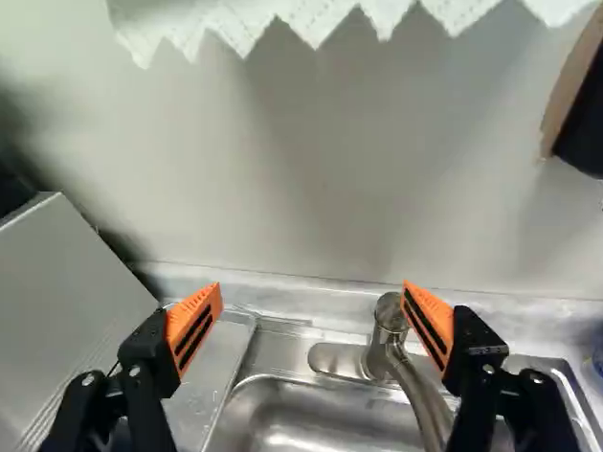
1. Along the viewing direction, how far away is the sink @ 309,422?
Approx. 470 mm
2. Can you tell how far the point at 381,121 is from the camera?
Approx. 254 mm
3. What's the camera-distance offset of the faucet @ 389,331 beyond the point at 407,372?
Approx. 49 mm
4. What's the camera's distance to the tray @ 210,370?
Approx. 420 mm
